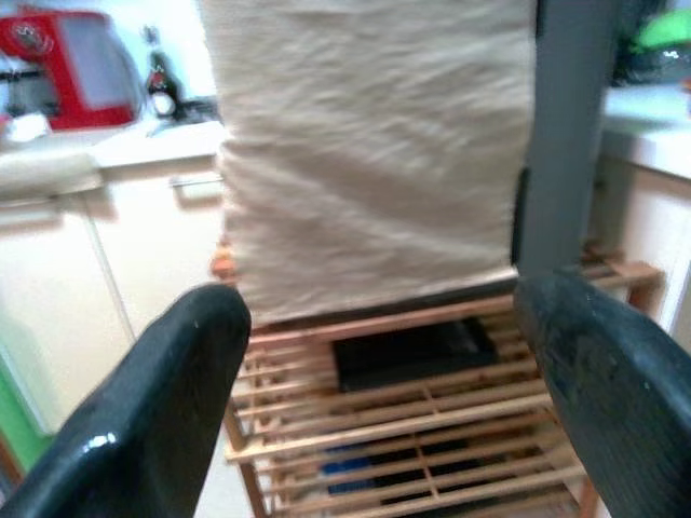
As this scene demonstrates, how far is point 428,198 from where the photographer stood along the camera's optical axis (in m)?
0.49

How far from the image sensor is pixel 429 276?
1.753 ft

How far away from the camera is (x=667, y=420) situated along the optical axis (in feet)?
0.19

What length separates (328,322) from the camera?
1.870ft

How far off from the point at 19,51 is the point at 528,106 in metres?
1.08

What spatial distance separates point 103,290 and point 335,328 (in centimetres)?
67.5

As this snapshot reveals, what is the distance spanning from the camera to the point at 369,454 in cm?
86.0

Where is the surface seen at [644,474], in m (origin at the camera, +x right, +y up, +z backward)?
(0.043, -0.032, -0.064)

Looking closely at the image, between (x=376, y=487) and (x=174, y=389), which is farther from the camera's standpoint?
(x=376, y=487)

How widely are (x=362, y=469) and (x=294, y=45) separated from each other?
0.77 meters

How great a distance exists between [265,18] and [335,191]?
0.18 meters

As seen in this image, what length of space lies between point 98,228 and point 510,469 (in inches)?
37.87

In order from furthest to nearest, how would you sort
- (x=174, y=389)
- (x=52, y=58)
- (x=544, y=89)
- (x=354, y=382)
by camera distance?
(x=52, y=58) → (x=354, y=382) → (x=544, y=89) → (x=174, y=389)

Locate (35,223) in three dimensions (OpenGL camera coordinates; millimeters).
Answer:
(-652, 72, -912)

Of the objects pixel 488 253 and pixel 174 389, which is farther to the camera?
pixel 488 253

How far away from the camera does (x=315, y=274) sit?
0.52m

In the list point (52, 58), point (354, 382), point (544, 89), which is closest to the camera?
point (544, 89)

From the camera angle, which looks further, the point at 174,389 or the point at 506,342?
the point at 506,342

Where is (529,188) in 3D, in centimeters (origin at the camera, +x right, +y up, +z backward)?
(21.1, 8.2, -51.0)

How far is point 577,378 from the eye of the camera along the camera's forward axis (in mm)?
79

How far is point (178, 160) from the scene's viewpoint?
896 millimetres

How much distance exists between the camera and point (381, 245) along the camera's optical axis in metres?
0.51

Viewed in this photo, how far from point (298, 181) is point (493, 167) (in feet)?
0.71
